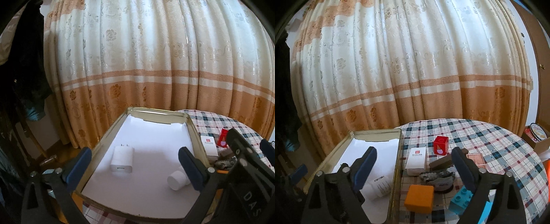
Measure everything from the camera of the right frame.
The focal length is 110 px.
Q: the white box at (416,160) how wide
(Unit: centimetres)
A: Roughly 4.5 cm.
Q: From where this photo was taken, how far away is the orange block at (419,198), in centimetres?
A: Roughly 12.3 cm.
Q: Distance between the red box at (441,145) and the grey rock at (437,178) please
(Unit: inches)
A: Roughly 4.0 in.
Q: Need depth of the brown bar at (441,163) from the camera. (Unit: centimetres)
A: Roughly 20.5 cm.
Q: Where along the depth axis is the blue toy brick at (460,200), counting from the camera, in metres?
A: Roughly 0.103 m.
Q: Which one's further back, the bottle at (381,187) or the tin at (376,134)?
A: The tin.
